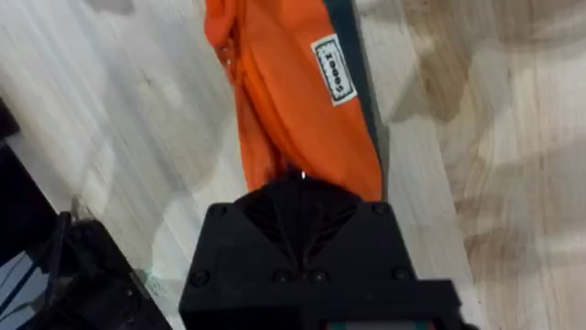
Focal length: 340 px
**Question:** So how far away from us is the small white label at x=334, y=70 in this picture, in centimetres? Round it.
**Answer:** 20

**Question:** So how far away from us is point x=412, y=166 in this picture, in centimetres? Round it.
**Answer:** 24

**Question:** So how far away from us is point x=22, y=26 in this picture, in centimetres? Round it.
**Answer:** 31

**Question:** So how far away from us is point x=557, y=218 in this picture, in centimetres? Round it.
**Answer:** 23

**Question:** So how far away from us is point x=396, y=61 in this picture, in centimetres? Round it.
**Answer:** 22

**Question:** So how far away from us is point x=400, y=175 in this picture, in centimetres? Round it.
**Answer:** 25

